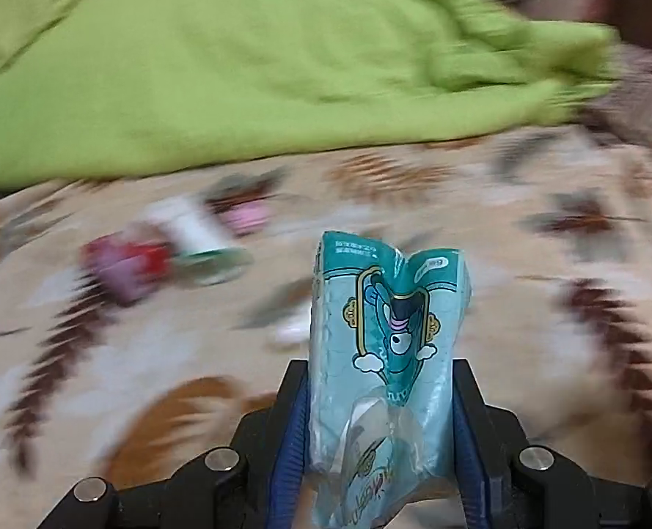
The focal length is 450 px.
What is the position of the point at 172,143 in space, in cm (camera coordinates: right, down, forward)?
(-18.5, -14.1, 50.1)

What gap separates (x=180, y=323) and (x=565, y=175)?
46.2 centimetres

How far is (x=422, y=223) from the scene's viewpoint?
1.287 feet

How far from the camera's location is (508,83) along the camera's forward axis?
62.4 cm

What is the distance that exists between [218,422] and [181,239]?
0.148 m

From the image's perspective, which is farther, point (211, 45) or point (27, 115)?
point (211, 45)

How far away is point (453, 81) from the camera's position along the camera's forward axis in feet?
2.107

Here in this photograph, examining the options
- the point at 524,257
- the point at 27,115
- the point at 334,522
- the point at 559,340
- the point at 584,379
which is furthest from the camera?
the point at 27,115

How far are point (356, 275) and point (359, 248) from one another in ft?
0.034

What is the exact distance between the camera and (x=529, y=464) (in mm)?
72

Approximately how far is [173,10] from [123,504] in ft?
2.129

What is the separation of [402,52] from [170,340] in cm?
57.2

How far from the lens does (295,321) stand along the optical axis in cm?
29.9

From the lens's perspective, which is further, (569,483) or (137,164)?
(137,164)

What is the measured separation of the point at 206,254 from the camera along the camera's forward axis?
317 millimetres

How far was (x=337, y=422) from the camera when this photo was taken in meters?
0.097

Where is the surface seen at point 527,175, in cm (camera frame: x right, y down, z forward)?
(23.8, -10.7, 49.0)

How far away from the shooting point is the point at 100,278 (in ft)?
0.996

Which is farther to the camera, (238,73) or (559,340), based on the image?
(238,73)

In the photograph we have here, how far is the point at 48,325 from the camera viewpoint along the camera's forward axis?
0.929 feet

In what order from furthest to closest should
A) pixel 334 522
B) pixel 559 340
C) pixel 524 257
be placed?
1. pixel 524 257
2. pixel 559 340
3. pixel 334 522

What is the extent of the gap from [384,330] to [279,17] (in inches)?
24.45

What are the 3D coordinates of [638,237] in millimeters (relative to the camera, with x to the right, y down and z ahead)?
(305, -26, 365)
